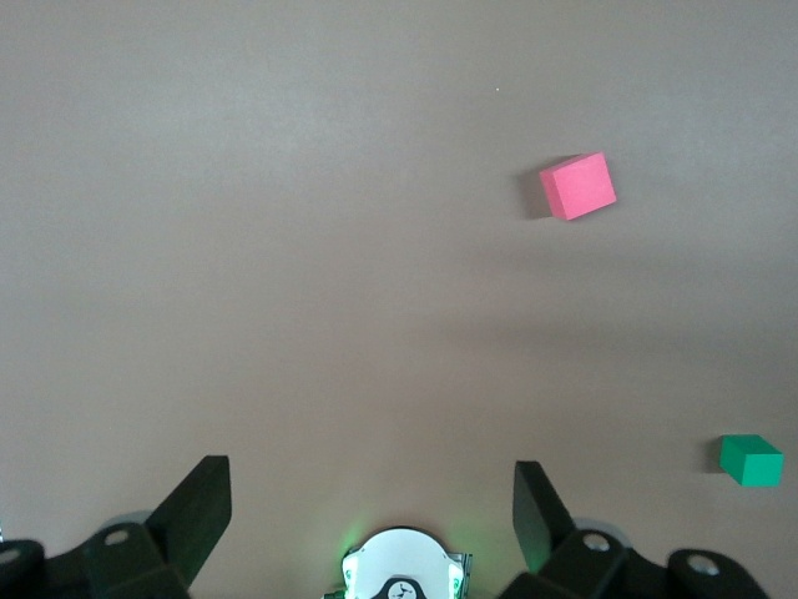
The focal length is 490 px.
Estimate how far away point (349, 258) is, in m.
0.64
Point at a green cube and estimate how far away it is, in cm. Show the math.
Position in the image: (752, 461)
Endpoints: (751, 434), (751, 486)
Apparent size = 486 − 434 = 52 px
Actual size ≈ 7.0 cm
Depth = focal length × actual size / apparent size = 490 × 7.0 / 52 = 66.0 cm
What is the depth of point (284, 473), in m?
0.73
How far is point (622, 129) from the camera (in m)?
0.59
